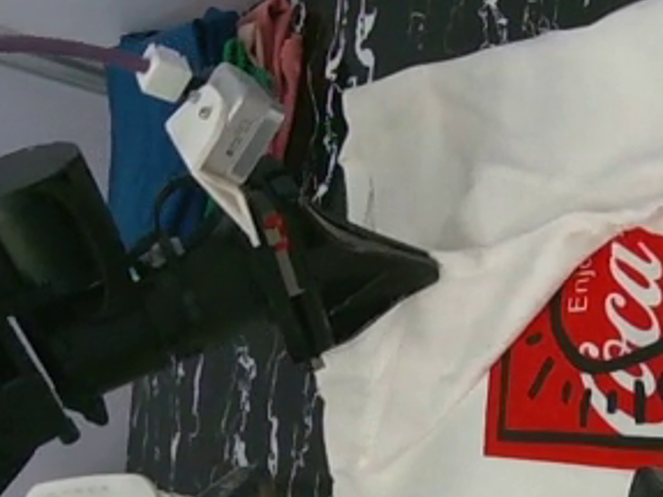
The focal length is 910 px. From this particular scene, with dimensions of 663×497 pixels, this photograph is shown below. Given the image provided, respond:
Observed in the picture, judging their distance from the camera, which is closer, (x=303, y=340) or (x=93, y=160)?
(x=303, y=340)

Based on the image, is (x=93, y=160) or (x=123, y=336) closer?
(x=123, y=336)

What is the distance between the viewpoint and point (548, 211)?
0.504 meters

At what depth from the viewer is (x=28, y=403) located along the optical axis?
1.405ft

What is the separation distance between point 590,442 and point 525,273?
10.6 cm

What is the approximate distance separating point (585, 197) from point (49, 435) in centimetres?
29.5

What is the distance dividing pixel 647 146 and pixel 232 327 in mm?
231

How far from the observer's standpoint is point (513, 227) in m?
0.526

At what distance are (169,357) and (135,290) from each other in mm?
39

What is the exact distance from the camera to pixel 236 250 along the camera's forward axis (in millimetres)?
469

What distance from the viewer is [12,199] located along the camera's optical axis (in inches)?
15.82

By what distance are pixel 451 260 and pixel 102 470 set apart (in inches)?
21.77

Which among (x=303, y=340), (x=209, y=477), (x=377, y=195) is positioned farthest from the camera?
(x=209, y=477)

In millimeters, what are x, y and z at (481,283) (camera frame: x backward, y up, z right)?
(-535, -21, 90)

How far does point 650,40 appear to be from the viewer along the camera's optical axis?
463 millimetres

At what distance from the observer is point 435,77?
610mm

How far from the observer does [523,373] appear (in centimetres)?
49.8

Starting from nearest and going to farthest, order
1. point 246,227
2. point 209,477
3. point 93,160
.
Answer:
point 246,227 < point 209,477 < point 93,160

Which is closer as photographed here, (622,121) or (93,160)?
(622,121)

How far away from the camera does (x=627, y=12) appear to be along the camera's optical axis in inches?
18.80

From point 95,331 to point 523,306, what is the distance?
8.91 inches

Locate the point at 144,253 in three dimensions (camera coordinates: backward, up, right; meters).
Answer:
(-0.472, -0.004, -0.092)

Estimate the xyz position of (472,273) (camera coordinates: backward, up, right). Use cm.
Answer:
(-54.1, -1.5, 8.5)
